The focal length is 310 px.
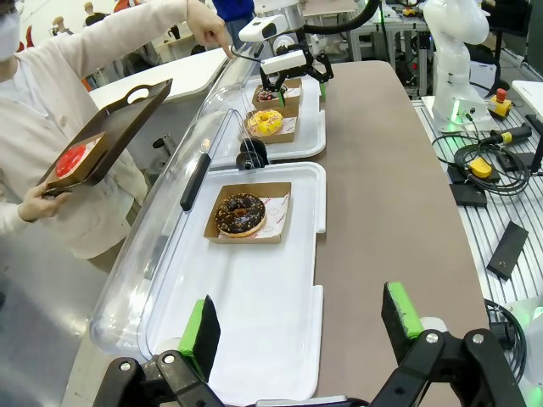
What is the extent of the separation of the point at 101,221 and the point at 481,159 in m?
1.00

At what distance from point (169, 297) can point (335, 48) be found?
299.7 cm

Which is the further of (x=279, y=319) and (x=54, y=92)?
(x=54, y=92)

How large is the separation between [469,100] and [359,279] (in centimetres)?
74.9

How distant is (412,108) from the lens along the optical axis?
720 mm

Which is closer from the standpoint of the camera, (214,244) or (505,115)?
(214,244)

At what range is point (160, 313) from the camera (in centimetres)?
46.9

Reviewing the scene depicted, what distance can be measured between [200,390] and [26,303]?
253.1cm

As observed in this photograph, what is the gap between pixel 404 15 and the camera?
76.64 inches

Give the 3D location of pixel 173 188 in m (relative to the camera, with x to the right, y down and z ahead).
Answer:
(-0.124, -0.025, 0.378)

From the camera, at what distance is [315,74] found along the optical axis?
586 millimetres

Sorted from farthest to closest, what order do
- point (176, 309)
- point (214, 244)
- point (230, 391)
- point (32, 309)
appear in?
1. point (32, 309)
2. point (214, 244)
3. point (176, 309)
4. point (230, 391)

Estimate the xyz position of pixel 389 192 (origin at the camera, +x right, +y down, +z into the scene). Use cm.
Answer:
(22.0, -3.0, 54.6)

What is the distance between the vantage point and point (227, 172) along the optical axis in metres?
0.65

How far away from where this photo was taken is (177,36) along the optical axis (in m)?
3.51

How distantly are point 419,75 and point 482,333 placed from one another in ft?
8.98

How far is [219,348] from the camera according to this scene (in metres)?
0.41

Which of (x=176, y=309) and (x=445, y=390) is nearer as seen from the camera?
(x=445, y=390)

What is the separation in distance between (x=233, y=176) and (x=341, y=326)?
14.68 inches

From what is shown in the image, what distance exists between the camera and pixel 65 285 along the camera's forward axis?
1.75m

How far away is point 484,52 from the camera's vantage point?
69.50 inches

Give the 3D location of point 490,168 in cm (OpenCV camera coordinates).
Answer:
(57.7, -10.4, 65.9)

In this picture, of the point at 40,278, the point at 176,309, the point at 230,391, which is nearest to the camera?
the point at 230,391
